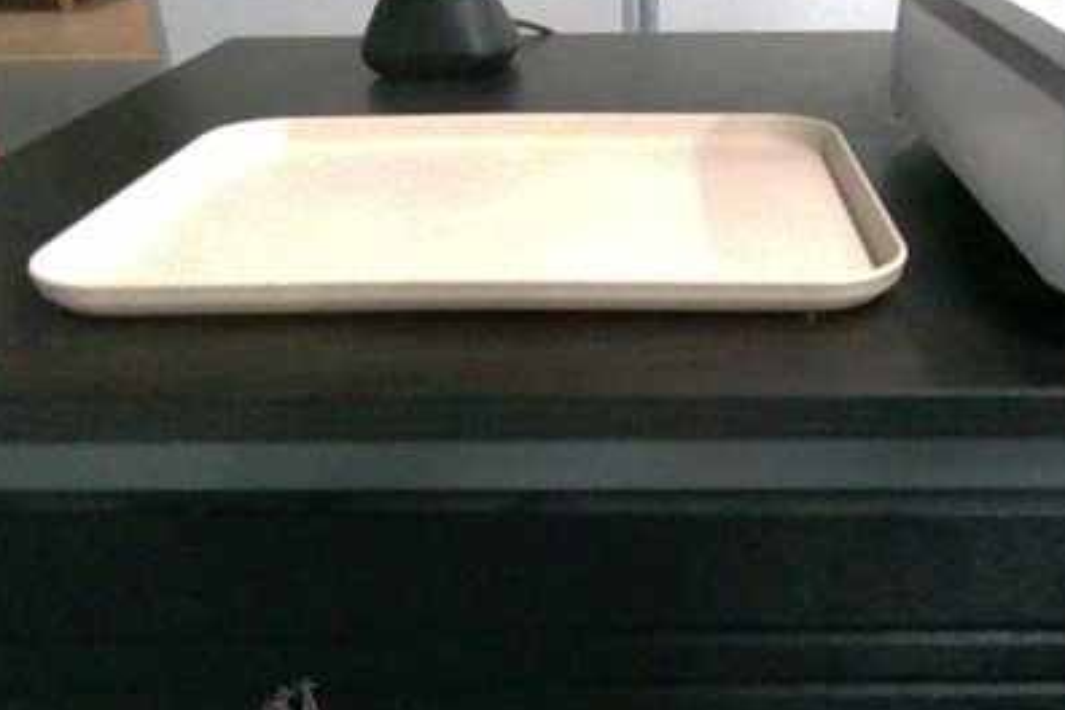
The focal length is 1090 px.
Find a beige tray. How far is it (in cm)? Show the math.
Pixel: (474, 205)
Endpoints: (84, 217), (885, 210)
Size in the image = √((885 − 84)² + (217 − 210)²) = 801 px
Physical size ≈ 31.0 cm
Distance = focal length × physical size / size in the image = 1090 × 31.0 / 801 = 42.2 cm
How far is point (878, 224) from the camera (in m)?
0.406
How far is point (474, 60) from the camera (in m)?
0.680
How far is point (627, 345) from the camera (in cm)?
34.6
